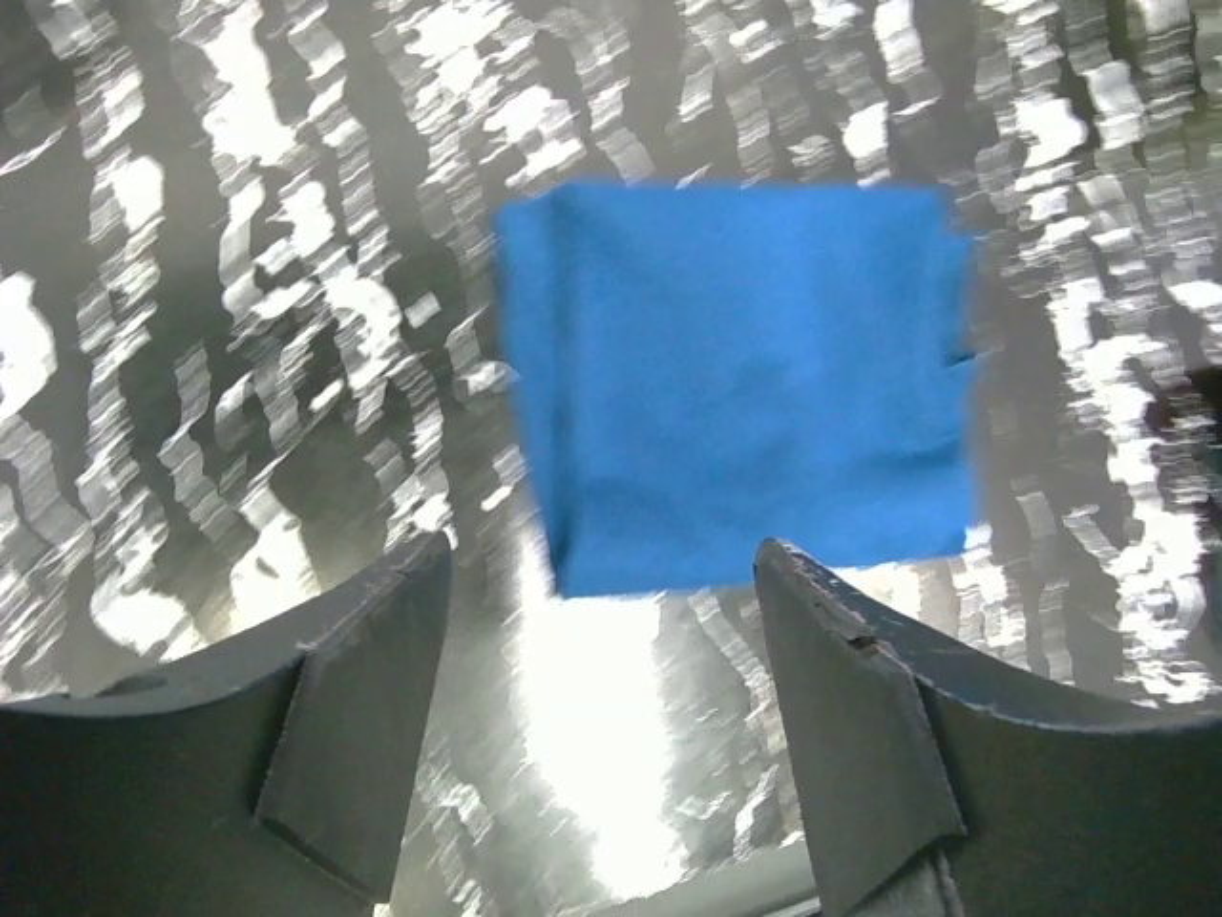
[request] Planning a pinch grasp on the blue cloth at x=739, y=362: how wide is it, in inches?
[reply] 9.6 in
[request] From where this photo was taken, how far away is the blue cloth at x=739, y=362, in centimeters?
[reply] 36.3 cm
